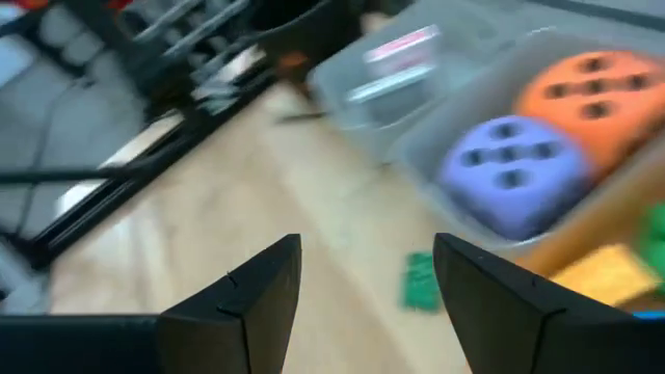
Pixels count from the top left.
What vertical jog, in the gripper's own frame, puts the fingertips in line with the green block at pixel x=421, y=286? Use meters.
Down by 0.121m.
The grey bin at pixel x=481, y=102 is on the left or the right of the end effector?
Right.
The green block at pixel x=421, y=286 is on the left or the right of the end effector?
Right.
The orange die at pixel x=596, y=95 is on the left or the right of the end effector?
Right.
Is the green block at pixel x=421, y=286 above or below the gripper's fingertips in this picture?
Below.
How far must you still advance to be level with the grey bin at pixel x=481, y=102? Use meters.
0.231m.
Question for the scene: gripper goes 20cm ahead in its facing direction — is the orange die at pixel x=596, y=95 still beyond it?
No.
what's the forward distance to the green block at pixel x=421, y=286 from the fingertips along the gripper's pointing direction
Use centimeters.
14.2cm.
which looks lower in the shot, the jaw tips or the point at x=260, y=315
The point at x=260, y=315.
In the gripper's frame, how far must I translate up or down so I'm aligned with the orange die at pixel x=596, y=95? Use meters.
Up by 0.035m.
